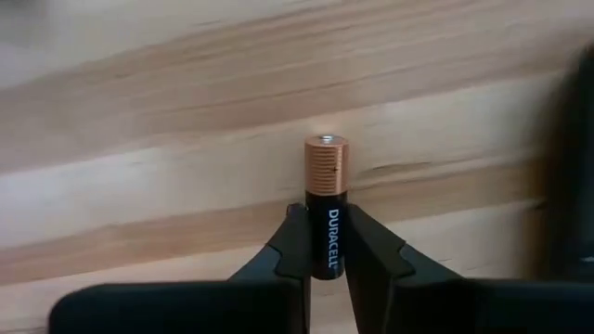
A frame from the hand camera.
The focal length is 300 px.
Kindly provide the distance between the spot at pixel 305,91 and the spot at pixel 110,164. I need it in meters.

0.068 m

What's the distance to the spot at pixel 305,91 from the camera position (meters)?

0.093 m

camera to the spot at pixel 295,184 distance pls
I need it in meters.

0.102 m

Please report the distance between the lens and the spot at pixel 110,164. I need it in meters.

0.099 m

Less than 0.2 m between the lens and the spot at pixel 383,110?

yes

